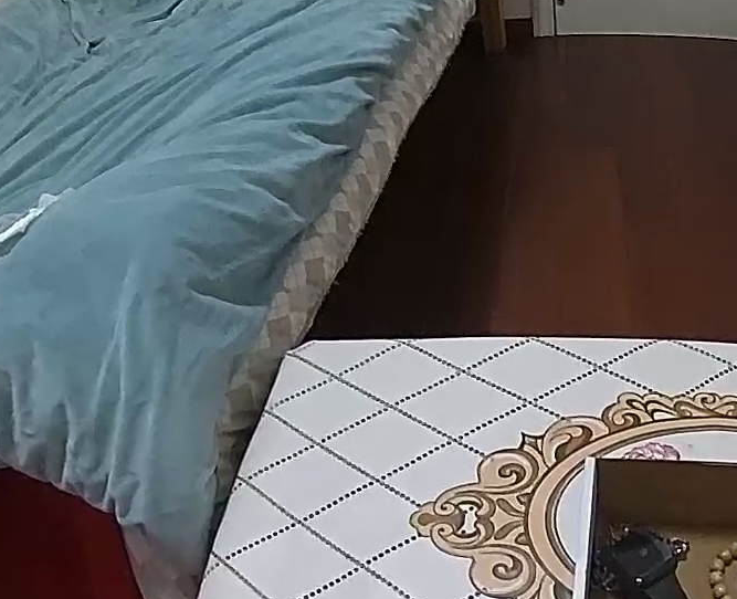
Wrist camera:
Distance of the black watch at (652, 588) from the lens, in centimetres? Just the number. 31.4
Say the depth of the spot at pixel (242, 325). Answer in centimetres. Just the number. 56.5
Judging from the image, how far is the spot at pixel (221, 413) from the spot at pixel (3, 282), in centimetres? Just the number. 21.7
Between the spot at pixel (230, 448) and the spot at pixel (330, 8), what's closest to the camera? spot at pixel (230, 448)
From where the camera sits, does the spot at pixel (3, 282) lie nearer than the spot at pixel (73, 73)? yes
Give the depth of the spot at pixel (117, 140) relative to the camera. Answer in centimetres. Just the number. 82.7
